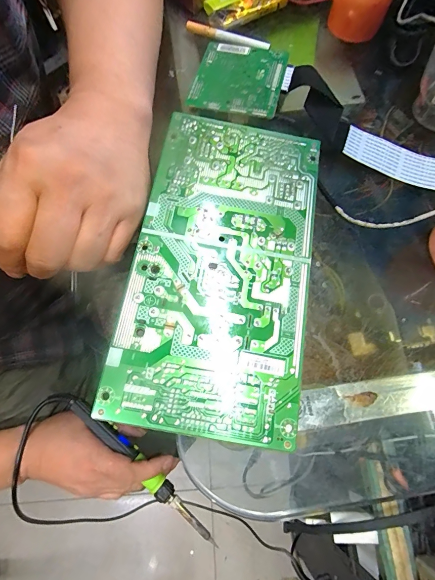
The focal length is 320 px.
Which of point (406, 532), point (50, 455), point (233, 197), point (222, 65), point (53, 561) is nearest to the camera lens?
point (233, 197)

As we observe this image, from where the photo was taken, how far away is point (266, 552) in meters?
0.849

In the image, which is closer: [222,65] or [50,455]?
[222,65]

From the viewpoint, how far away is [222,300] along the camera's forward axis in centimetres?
20.0

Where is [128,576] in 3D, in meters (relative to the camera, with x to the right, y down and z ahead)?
(-0.229, 0.735, 0.833)

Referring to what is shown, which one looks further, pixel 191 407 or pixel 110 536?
pixel 110 536

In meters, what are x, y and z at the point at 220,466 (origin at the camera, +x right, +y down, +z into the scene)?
(0.008, 0.484, 0.889)

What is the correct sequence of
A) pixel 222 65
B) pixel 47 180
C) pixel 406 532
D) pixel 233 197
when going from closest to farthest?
pixel 47 180 → pixel 233 197 → pixel 222 65 → pixel 406 532

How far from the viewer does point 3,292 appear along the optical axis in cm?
34.3

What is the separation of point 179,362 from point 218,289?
0.164 feet

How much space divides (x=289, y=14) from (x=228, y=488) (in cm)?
97.2

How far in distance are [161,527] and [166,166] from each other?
982 millimetres

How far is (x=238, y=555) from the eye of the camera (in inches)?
33.19

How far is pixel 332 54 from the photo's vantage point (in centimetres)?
33.8

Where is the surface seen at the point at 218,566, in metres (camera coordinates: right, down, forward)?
(0.003, 0.710, 0.834)

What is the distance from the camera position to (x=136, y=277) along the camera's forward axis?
7.88 inches

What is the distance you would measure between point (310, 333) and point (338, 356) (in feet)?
0.074

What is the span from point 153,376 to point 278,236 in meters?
0.119

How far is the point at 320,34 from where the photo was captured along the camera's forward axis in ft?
1.102

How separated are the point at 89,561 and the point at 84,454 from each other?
0.764 m

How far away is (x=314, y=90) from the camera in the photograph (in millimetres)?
253

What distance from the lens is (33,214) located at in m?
0.179

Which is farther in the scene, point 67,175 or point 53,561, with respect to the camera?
point 53,561
